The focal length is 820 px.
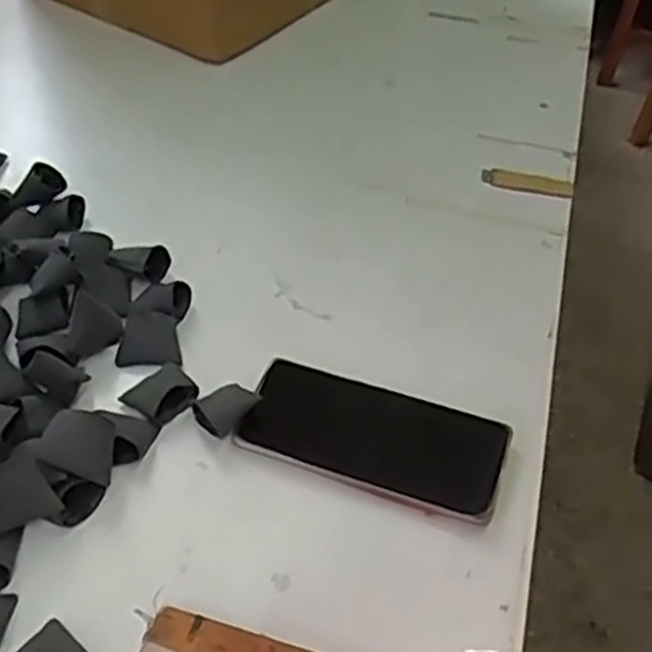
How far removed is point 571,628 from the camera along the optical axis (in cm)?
125.3

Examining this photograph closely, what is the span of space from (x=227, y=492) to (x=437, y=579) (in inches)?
5.23

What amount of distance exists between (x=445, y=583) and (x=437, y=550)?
0.79 inches

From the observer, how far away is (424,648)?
0.424m

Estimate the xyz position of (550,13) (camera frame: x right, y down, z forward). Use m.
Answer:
(0.244, -0.339, 0.934)

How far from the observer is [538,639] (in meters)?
1.223

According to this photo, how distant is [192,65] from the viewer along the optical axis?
0.864 meters

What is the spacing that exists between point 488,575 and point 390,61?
0.559 m

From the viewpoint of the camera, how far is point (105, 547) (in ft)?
1.487

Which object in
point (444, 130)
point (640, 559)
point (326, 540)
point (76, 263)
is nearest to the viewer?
point (326, 540)

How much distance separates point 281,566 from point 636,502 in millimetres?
1166

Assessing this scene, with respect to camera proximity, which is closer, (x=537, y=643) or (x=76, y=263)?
(x=76, y=263)

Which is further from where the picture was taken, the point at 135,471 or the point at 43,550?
the point at 135,471

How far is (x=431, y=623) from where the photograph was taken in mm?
438

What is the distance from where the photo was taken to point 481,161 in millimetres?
810

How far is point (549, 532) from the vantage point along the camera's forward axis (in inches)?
53.82

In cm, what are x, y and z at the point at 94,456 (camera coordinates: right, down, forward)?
(-13.4, 7.6, 46.3)

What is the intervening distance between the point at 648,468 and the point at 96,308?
1139 mm

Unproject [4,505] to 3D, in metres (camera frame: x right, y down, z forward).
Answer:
(-0.176, 0.098, 0.435)

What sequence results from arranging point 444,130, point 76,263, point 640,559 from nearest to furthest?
1. point 76,263
2. point 444,130
3. point 640,559

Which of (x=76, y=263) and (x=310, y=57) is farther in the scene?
(x=310, y=57)

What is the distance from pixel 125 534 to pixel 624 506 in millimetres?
1186

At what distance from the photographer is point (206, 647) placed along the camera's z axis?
1.328ft
